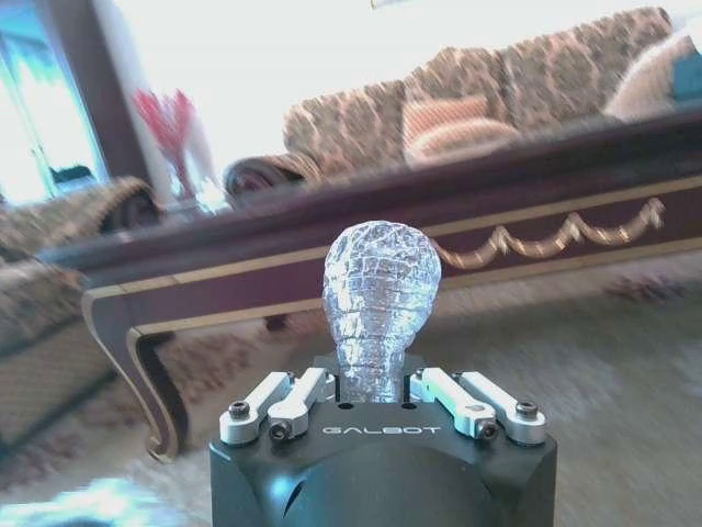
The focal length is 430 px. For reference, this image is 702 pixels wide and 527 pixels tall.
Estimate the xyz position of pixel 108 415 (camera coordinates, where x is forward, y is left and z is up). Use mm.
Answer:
(1257, 700, -438)

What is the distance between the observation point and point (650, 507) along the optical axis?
0.592 m

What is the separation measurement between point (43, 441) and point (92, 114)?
7.363ft

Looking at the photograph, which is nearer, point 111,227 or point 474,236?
point 474,236

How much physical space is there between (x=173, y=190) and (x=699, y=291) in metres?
3.069

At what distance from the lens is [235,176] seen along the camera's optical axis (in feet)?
6.738

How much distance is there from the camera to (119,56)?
2.973 meters

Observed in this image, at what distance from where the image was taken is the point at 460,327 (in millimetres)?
1288

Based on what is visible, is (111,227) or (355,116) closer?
(111,227)

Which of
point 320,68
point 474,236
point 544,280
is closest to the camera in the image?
point 474,236

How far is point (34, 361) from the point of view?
47.38 inches

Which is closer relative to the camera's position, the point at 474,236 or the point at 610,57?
the point at 474,236

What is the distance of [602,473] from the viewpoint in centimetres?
66.3

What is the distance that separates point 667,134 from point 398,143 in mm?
1899

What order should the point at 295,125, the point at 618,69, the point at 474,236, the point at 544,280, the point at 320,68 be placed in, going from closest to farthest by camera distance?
the point at 474,236 < the point at 544,280 < the point at 618,69 < the point at 295,125 < the point at 320,68

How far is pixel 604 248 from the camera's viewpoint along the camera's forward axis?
0.669 meters

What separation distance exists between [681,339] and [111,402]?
156.0 cm

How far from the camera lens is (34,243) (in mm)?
1634

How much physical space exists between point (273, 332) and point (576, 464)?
113.6 cm

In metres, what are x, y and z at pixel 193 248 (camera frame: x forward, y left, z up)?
(0.792, 0.280, 0.034)

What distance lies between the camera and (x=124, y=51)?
2.955 metres

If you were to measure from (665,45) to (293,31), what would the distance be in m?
1.984

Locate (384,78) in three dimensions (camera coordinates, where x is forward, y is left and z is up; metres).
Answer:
(2.669, -0.243, 1.175)
